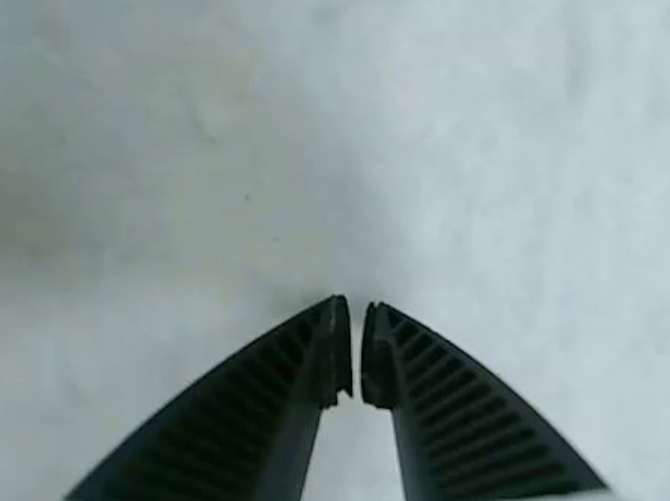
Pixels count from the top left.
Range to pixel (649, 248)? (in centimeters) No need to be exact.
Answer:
Pixel (649, 248) sits about 12 centimeters away.
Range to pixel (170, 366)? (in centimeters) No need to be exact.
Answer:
Pixel (170, 366) sits about 14 centimeters away.
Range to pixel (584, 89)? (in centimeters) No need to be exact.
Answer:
Pixel (584, 89) sits about 11 centimeters away.
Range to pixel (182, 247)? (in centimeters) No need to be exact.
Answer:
Pixel (182, 247) sits about 12 centimeters away.
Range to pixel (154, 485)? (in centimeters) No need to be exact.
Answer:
Pixel (154, 485) sits about 9 centimeters away.
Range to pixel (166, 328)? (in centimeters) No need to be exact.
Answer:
Pixel (166, 328) sits about 13 centimeters away.
